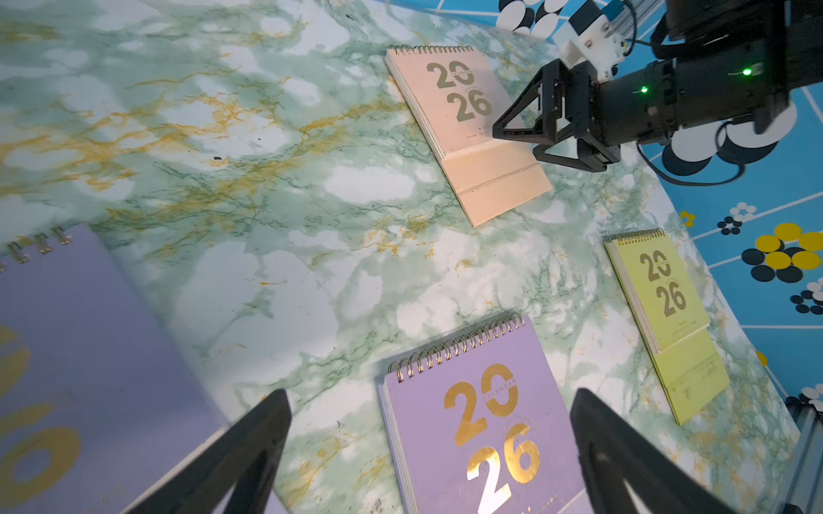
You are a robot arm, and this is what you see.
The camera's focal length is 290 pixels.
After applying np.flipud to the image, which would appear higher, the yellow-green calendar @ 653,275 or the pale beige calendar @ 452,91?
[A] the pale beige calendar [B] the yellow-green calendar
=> B
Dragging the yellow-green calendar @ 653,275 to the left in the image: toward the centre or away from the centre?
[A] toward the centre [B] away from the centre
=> A
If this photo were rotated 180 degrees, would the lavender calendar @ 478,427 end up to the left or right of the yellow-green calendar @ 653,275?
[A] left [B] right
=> B
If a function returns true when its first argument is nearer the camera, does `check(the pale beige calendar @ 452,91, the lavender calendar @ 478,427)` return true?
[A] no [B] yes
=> A
